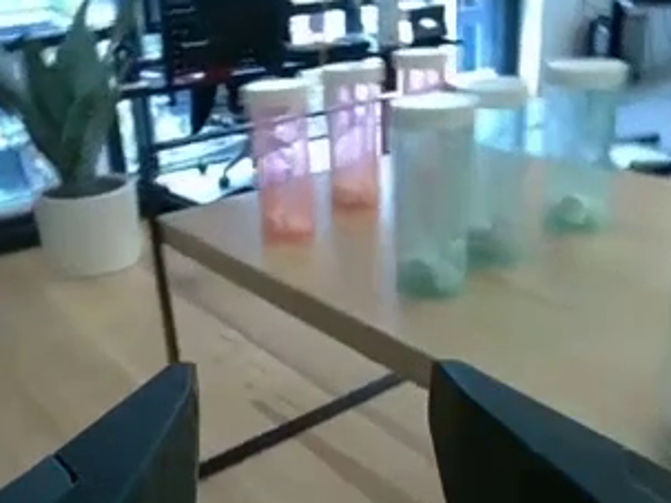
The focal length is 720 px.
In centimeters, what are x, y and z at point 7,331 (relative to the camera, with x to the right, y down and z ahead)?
(-26.2, 6.3, 54.5)

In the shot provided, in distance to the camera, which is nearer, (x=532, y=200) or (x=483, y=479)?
(x=483, y=479)

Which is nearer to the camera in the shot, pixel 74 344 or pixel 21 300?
pixel 74 344

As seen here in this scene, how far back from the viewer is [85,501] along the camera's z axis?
6.2cm

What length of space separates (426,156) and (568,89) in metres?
0.079

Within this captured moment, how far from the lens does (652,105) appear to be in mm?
4119

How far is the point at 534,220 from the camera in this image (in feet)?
0.986

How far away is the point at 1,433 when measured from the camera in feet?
1.363

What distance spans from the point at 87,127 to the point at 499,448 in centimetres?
60.2

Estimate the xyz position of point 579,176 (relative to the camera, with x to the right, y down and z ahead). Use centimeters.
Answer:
(9.0, -2.8, 28.0)

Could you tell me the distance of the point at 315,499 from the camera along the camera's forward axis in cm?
36.0

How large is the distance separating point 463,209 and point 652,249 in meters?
0.086

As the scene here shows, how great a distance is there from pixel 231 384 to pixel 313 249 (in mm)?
211

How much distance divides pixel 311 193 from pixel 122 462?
0.752 ft

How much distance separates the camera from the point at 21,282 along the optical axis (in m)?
0.638

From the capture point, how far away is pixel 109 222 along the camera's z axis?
2.096 ft

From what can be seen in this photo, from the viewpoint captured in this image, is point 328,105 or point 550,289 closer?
point 550,289

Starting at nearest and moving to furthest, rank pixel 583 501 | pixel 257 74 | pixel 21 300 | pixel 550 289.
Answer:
pixel 583 501 < pixel 550 289 < pixel 21 300 < pixel 257 74

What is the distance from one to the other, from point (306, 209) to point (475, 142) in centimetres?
9.3

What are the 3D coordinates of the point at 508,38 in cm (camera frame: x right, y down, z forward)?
(95.9, -120.1, 420.6)

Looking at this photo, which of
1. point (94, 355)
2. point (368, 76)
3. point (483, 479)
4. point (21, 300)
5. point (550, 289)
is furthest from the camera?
point (21, 300)

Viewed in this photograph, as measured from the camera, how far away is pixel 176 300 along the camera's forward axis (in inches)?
23.30

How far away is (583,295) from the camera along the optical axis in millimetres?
236
